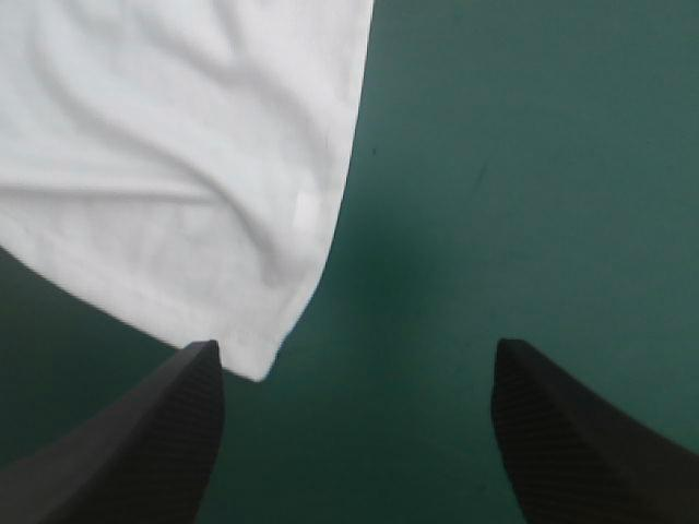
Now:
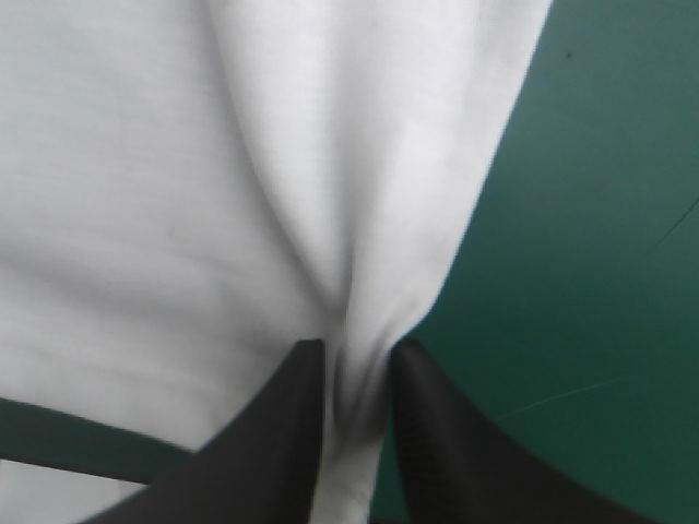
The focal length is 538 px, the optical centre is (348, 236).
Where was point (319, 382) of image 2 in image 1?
on the gripper
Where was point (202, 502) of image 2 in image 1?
on the gripper
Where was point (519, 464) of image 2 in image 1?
on the gripper
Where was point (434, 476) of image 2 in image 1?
on the gripper
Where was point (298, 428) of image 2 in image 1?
on the gripper
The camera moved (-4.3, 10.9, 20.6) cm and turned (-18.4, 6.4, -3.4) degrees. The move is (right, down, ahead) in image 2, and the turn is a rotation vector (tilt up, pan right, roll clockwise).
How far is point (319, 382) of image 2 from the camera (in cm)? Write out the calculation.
In image 1: it moves with the camera, so can't triangulate
Estimated depth: about 10.8 cm
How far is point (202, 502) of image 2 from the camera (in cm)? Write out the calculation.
In image 1: it moves with the camera, so can't triangulate
Estimated depth: about 6.3 cm
